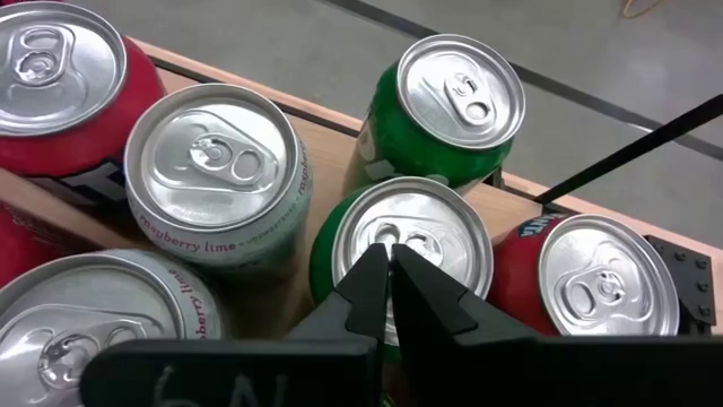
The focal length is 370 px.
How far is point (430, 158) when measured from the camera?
141 mm

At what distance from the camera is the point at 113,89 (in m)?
0.122

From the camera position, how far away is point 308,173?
134mm

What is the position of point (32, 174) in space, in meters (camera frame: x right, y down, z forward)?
(-0.110, -0.009, 0.123)

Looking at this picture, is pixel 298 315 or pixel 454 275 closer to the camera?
pixel 454 275

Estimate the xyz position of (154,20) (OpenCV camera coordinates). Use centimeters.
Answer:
(-73.1, -64.1, 129.7)

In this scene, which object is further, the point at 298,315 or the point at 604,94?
the point at 604,94

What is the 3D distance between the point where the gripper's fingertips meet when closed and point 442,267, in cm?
1.7

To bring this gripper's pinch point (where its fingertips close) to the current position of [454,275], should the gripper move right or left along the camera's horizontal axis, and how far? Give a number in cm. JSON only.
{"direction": "right", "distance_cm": 1.9}

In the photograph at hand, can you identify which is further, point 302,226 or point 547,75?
point 547,75

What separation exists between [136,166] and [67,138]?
2.6 centimetres

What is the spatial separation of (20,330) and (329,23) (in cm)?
151.2

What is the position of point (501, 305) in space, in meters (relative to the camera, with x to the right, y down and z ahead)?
(0.052, 0.039, 0.136)

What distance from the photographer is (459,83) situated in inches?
5.69

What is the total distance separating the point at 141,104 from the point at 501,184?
0.824 ft

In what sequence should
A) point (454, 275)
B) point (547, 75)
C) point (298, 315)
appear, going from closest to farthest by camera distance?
point (454, 275) → point (298, 315) → point (547, 75)

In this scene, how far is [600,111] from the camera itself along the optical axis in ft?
4.933

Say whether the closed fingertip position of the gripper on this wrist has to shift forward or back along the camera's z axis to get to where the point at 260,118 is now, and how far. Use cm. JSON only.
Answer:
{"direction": "forward", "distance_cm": 1.8}

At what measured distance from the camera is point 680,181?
4.734 feet

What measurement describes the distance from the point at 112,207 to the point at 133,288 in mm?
72

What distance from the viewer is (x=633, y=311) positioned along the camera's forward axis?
12.6 cm

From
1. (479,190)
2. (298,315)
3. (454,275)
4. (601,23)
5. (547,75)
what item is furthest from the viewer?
(601,23)

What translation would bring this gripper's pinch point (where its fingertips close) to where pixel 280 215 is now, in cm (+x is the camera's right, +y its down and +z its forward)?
(-3.7, -1.4, 1.3)

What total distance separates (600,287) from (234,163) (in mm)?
131

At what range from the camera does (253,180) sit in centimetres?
11.8

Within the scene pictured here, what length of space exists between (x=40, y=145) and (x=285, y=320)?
5.86 inches

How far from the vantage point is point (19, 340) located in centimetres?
9.4
